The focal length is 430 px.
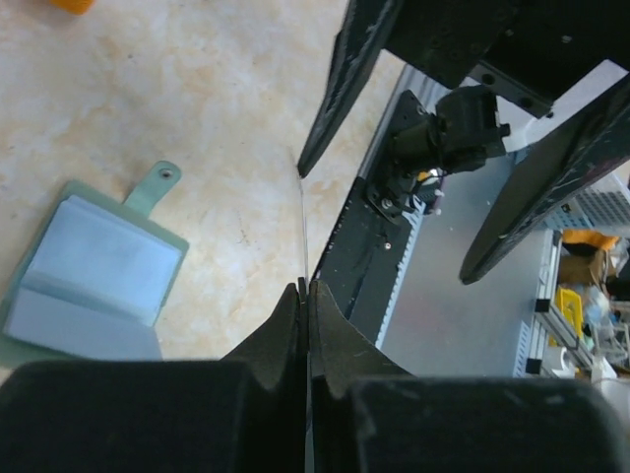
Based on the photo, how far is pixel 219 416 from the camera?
1.22 inches

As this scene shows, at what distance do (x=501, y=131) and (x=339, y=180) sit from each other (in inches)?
7.16

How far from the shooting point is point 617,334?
3.123m

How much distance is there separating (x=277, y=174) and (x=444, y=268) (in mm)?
315

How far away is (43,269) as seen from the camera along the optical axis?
281 millimetres

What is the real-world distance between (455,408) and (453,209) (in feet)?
2.183

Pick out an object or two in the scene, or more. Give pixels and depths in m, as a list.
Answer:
- card [303,218]: 0.456 m

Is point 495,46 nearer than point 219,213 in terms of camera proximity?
Yes

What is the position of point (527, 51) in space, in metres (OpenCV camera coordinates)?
(0.089, -0.078, 0.179)

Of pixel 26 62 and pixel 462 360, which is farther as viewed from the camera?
pixel 462 360

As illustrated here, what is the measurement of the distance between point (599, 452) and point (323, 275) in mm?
433

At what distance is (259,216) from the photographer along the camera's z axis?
41.9cm

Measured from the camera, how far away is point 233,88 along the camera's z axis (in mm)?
414

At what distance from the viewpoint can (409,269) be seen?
0.570 meters

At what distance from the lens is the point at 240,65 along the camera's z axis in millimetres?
422

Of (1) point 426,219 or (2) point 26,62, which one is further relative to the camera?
(1) point 426,219

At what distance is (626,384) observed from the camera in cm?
90.7

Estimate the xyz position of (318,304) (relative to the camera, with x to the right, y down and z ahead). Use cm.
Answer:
(0.1, 1.9, 11.7)
